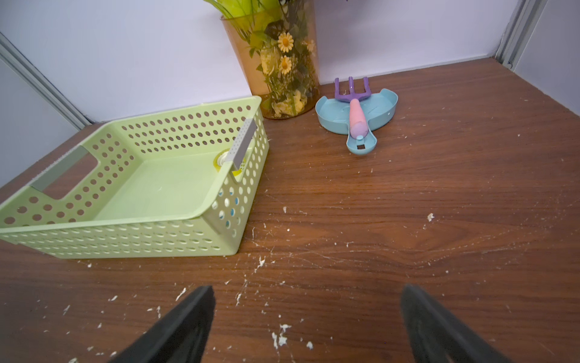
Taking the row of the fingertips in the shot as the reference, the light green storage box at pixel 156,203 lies above it.
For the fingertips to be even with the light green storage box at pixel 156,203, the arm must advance 22 centimetres.
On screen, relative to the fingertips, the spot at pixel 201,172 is higher.
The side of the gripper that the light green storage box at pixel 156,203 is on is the left.
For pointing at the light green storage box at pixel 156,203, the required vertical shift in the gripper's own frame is down.
